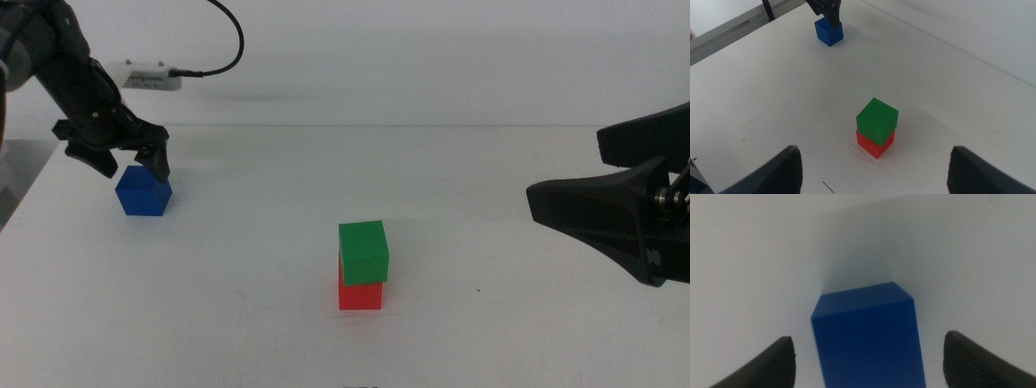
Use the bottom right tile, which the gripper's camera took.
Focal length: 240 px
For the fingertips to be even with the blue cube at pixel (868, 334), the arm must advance 2 cm.
